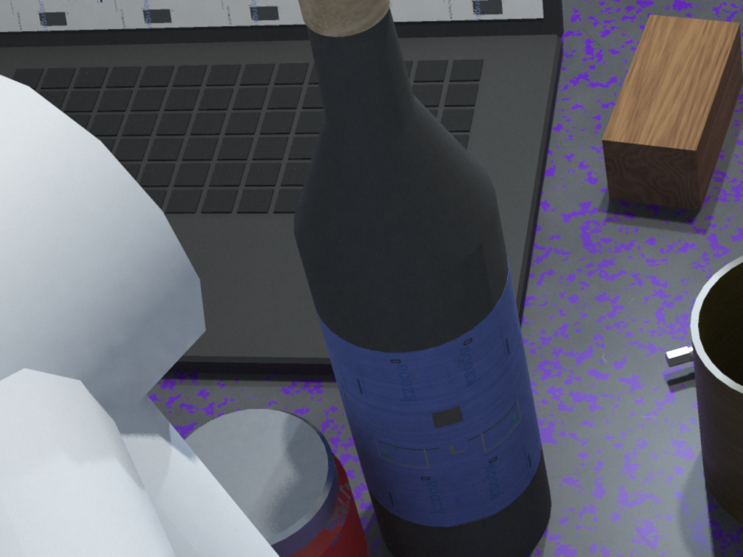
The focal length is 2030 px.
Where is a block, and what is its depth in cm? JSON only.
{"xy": [673, 112], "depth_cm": 97.0}
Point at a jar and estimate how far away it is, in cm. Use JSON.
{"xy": [284, 481], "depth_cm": 78.3}
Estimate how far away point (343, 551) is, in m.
0.795
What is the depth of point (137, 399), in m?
0.543
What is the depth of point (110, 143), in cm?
106.8
